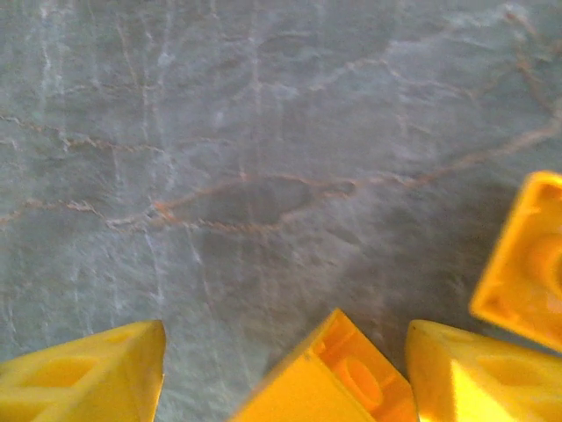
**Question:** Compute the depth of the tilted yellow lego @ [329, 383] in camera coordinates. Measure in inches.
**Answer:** 3.2

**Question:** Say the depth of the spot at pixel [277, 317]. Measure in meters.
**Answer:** 0.111

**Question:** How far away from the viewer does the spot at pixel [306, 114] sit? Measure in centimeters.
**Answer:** 10.6

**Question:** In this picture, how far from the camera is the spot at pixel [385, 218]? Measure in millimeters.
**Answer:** 99

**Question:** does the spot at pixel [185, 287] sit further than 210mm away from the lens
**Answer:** nope

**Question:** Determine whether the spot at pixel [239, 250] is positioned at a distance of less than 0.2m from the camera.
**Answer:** yep

